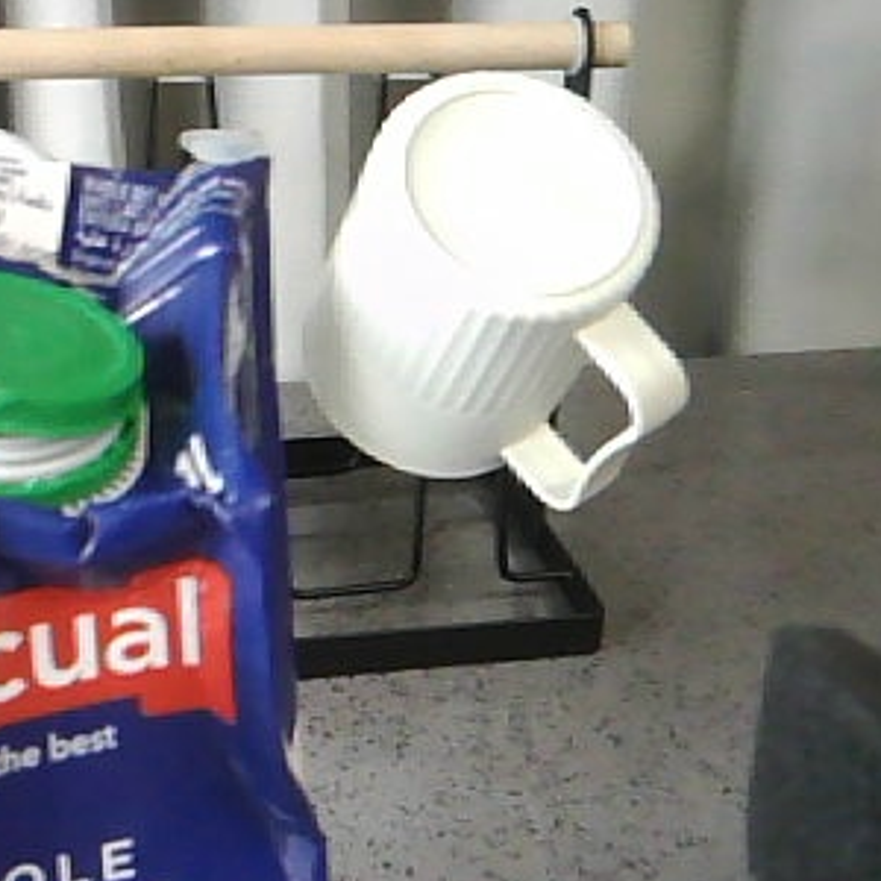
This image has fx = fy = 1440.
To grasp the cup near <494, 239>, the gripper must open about 3.4 inches.
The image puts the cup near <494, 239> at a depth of 13.9 inches.
